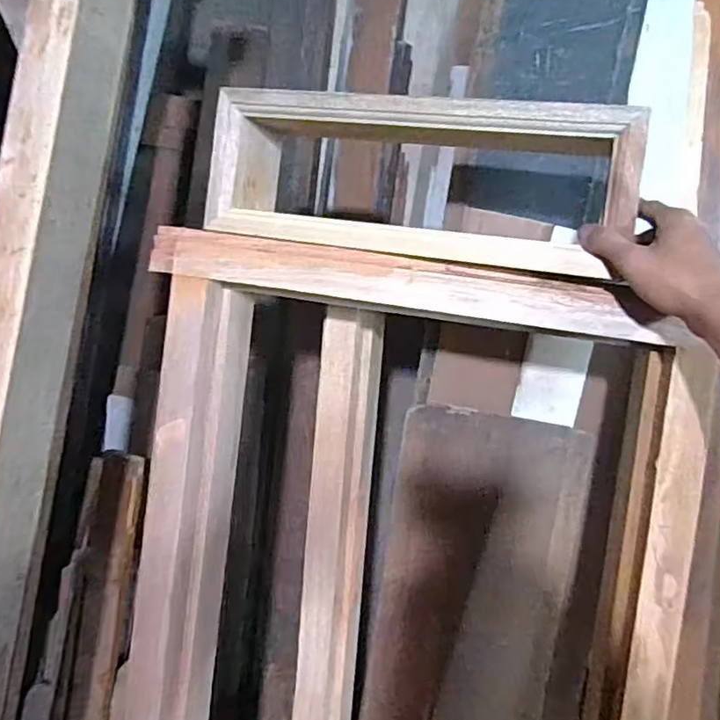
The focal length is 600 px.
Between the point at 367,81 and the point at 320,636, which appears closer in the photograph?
the point at 320,636

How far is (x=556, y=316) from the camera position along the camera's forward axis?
523 mm

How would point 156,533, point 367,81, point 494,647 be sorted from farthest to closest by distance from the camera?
1. point 367,81
2. point 494,647
3. point 156,533

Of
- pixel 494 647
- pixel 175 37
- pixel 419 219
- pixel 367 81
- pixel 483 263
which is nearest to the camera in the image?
pixel 483 263

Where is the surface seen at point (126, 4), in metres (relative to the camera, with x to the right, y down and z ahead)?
(-0.272, -0.414, 0.664)

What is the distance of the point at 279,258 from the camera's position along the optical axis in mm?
580

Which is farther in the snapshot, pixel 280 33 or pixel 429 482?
pixel 280 33

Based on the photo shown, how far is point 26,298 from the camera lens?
651mm

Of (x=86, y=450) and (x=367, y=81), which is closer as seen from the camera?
(x=367, y=81)

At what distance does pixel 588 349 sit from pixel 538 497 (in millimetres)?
212

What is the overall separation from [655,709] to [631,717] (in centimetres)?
2.3

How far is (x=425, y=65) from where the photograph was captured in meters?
1.082

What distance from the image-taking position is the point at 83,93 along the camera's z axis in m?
0.645

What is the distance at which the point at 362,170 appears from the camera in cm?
104.2

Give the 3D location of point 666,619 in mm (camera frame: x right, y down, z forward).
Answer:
(271, 224, 541)

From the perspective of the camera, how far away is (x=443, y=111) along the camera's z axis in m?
0.530

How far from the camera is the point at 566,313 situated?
0.521 metres

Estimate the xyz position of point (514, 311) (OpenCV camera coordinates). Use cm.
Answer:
(14.1, -4.6, 53.1)

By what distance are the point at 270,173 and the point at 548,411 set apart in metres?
0.459

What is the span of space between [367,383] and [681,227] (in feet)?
1.350

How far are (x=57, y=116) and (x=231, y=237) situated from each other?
0.232 metres

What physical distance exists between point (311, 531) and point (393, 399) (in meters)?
0.419

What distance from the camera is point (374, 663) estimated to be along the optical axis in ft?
3.121
